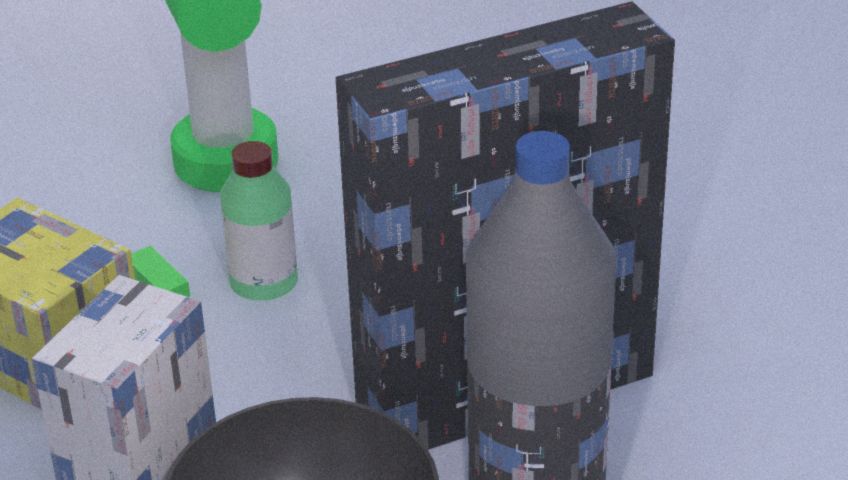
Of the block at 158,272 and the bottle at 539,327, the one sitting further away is the block.
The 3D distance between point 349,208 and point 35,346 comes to 0.26 metres.
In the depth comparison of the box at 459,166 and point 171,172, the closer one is the box at 459,166.
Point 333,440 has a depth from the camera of 1.24 metres.
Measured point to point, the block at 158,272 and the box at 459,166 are 0.37 metres apart.
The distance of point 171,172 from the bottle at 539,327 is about 0.59 metres.
